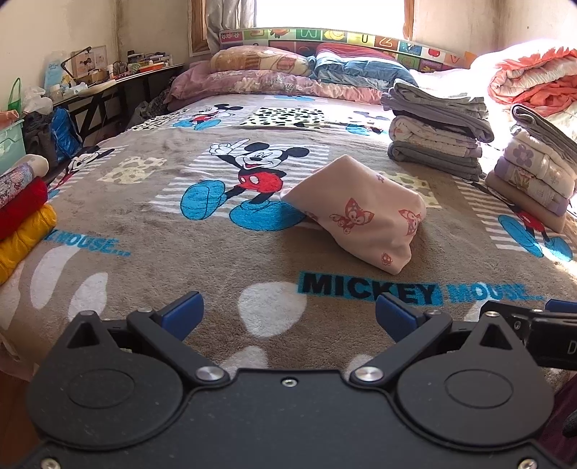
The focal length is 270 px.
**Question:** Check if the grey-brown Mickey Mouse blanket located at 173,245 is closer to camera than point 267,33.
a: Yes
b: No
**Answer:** a

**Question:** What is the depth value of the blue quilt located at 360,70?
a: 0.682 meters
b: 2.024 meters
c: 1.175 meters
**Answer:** c

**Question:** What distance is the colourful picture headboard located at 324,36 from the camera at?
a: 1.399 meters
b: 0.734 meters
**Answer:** a

